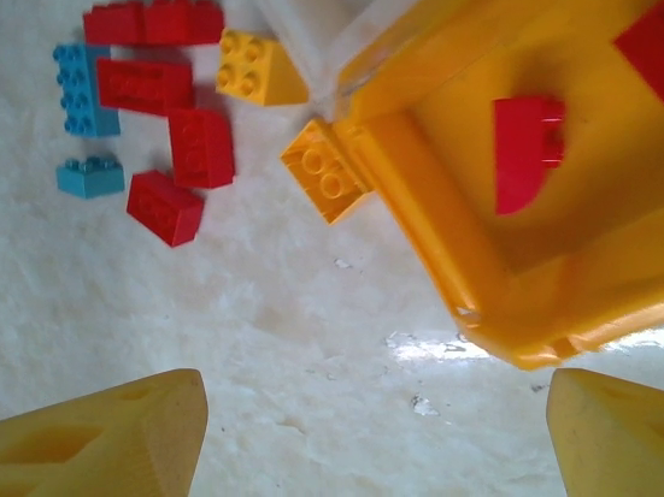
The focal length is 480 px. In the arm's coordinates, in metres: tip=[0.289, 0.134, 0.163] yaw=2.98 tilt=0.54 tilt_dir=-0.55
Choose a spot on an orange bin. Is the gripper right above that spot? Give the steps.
Orange bin: pixel (436, 235)
Going straight down, the gripper lands at: (529, 217)
Gap right in the image ≈ -0.031 m
Gap up in the image ≈ -0.002 m
Image right, in the arm's axes = (cos(yaw), sin(yaw)) = (cos(2.98), sin(2.98)) = (-0.987, 0.161)
Image up, in the arm's axes = (-sin(yaw), cos(yaw)) = (-0.161, -0.987)
Move = gap right × image right + gap up × image up = -0.031 × (-0.987, 0.161) + (-0.002) × (-0.161, -0.987) = (0.031, -0.003) m
Goal = tip + move = (0.289, 0.134) + (0.031, -0.003) = (0.320, 0.131) m
Length of the move = √(0.031² + (-0.003)²) = 0.031 m
Lined up (within 0.02 m)? 0.031 ≥ 0.02, so no
